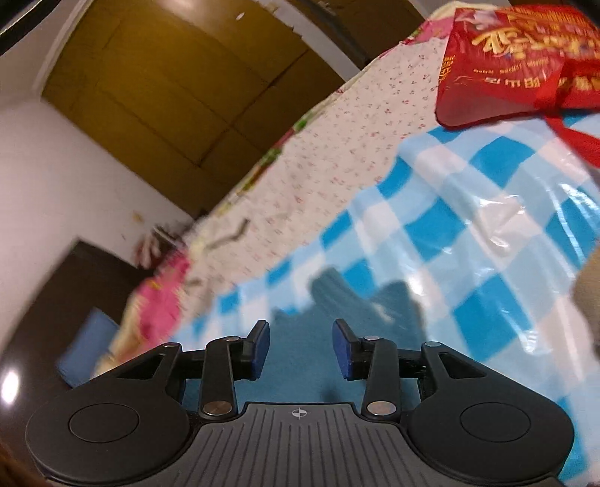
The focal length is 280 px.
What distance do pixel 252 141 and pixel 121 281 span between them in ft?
4.30

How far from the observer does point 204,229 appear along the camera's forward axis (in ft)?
3.42

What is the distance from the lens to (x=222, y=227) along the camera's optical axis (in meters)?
0.71

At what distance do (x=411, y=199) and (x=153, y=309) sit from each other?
2.638ft

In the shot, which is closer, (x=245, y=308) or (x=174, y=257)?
(x=245, y=308)

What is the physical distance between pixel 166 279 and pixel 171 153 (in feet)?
4.65

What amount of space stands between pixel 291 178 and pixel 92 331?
983 mm

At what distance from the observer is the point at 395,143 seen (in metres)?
0.39

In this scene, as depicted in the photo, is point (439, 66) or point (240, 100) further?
point (240, 100)

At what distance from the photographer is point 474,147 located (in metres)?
0.23

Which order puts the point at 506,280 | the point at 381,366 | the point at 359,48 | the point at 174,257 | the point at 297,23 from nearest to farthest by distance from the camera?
the point at 381,366, the point at 506,280, the point at 174,257, the point at 297,23, the point at 359,48

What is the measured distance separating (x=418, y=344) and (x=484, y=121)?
249 mm

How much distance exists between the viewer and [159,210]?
76.71 inches

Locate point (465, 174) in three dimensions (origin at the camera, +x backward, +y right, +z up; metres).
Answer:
(-0.223, 0.156, 0.081)

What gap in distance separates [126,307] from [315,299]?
3.894ft

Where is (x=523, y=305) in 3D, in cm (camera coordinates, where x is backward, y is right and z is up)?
(-14.5, 15.2, -3.1)

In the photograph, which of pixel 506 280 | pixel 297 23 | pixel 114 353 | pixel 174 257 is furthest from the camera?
pixel 297 23

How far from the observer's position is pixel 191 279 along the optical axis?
2.361ft

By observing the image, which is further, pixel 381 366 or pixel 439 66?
pixel 439 66

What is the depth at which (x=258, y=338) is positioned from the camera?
0.11 metres

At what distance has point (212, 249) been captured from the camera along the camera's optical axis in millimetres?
660

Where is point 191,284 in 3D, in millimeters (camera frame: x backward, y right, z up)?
(-711, -296, -65)

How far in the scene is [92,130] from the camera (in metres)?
1.60
